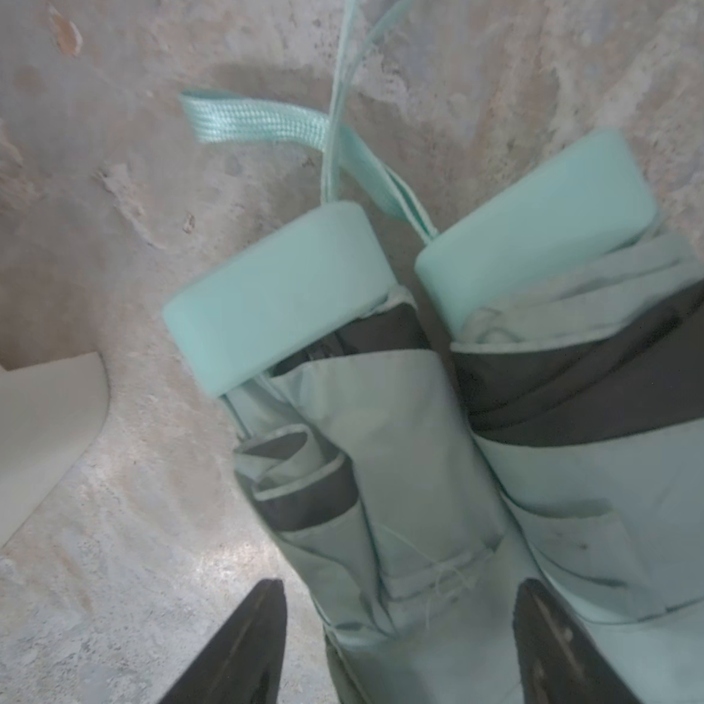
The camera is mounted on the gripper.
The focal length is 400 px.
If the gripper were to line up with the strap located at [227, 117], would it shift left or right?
Left
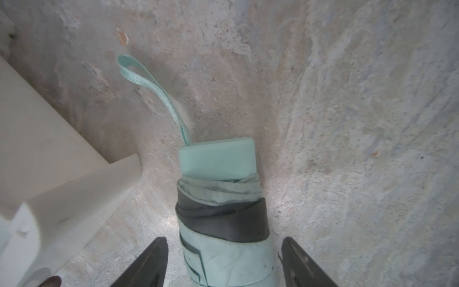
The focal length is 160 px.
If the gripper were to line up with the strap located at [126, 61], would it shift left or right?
Left
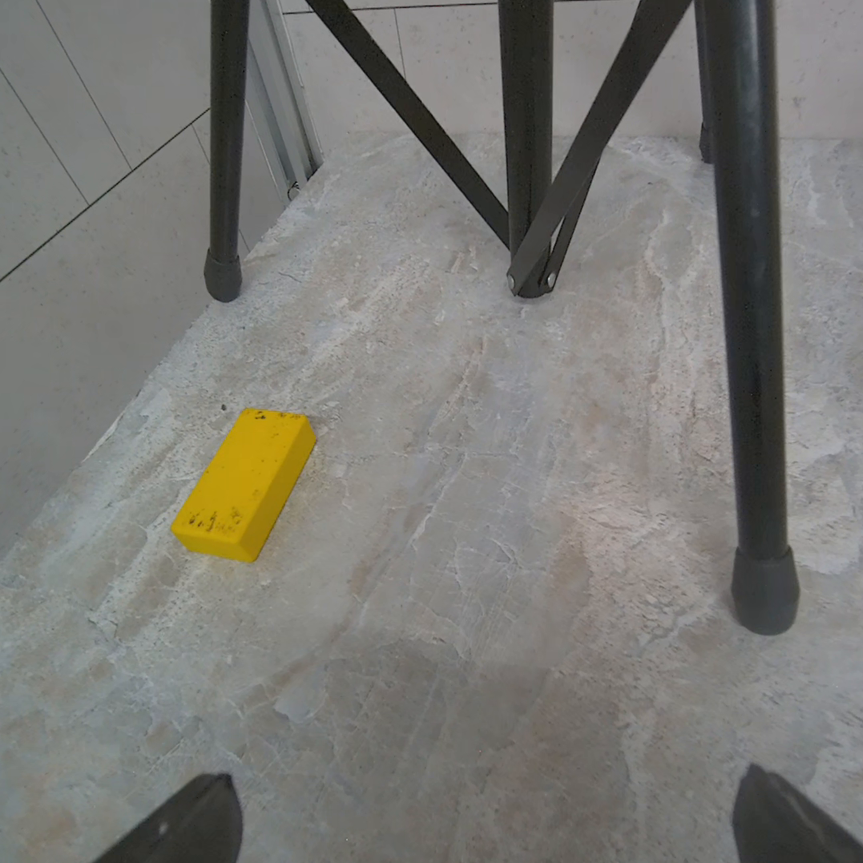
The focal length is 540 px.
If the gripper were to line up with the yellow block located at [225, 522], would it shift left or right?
Left
